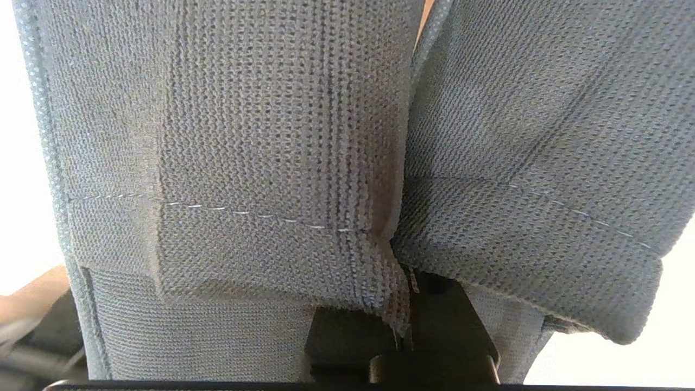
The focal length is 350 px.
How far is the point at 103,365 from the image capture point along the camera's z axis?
108mm

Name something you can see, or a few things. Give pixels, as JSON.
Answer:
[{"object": "grey-blue knitted slippers", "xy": [271, 152]}]

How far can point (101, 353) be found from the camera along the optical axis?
10.9 cm
